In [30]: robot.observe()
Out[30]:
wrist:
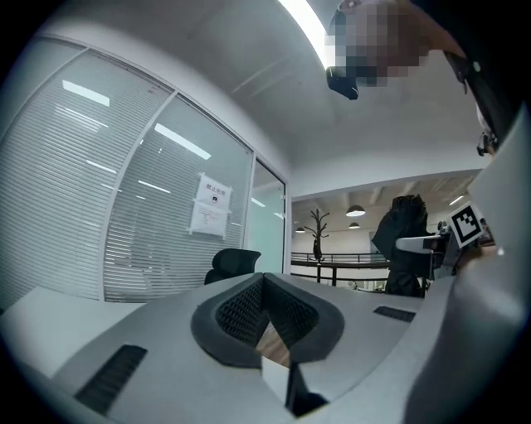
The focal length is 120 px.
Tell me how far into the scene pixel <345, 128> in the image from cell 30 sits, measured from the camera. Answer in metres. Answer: Roughly 1.81m
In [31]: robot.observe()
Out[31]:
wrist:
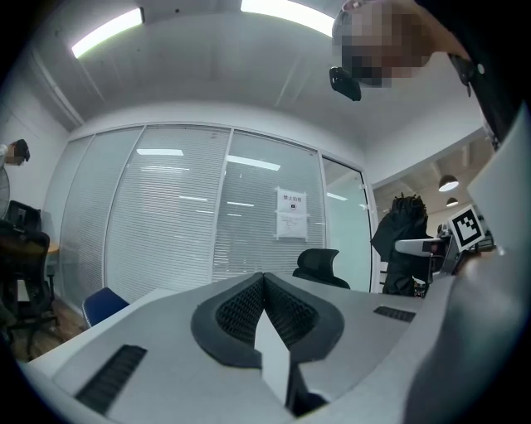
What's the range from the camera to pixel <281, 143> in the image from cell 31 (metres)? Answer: Roughly 1.29m
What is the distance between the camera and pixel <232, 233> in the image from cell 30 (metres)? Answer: Roughly 1.08m
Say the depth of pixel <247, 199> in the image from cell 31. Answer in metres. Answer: Roughly 1.05m
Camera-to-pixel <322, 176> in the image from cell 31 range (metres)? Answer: Roughly 1.30m
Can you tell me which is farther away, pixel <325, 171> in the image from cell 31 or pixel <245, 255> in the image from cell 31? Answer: Pixel <325, 171> in the image from cell 31
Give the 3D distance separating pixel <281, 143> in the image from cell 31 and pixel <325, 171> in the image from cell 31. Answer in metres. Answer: Roughly 0.63m
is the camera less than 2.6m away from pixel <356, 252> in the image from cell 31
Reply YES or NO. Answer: YES
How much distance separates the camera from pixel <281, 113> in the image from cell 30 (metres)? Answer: Roughly 1.82m
